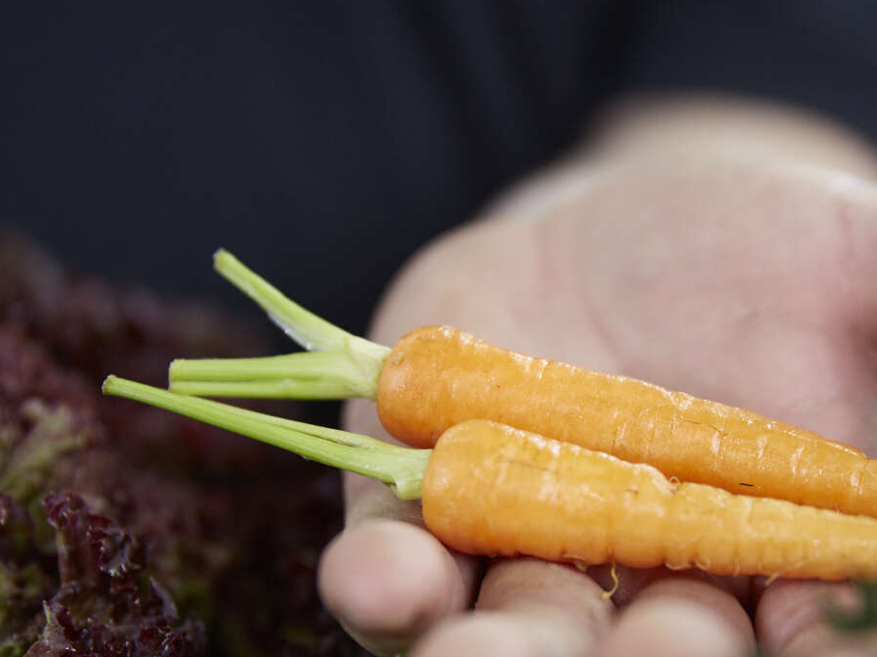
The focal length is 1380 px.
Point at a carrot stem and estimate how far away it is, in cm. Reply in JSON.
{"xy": [293, 438], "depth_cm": 26.4}
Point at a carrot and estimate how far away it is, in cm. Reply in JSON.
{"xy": [607, 504], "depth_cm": 25.2}
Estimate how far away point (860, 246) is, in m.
0.297
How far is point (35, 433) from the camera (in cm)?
32.0
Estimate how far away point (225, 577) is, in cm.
33.3
